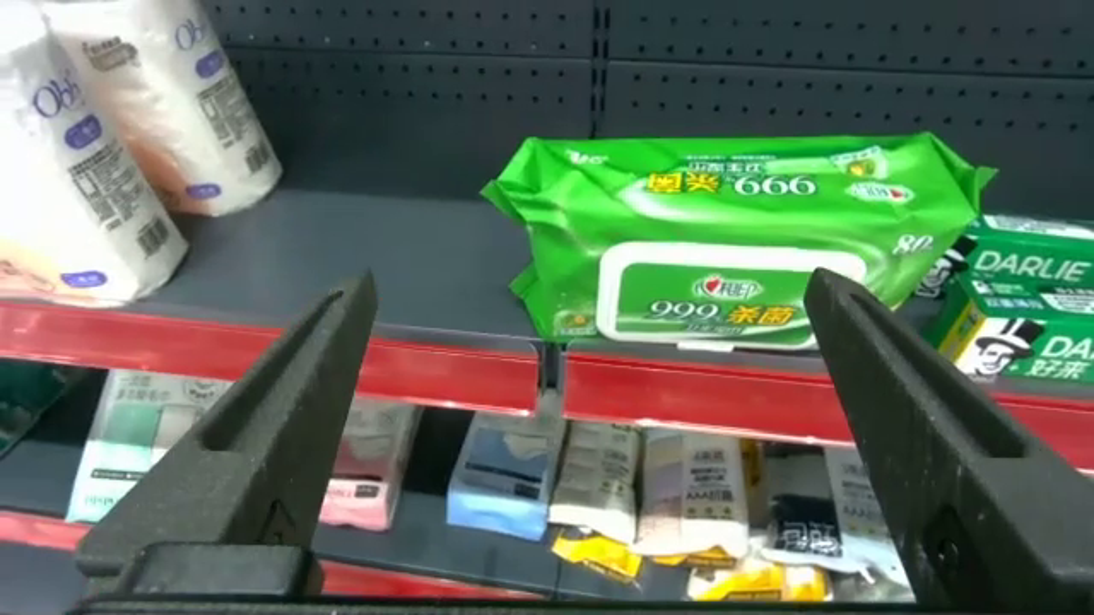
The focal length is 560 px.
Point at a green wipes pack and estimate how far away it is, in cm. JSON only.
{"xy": [742, 240], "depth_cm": 25.2}
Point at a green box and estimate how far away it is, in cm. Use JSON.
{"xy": [1026, 308], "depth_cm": 27.2}
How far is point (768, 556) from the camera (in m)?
0.564
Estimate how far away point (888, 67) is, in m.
0.475
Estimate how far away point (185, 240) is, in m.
0.402
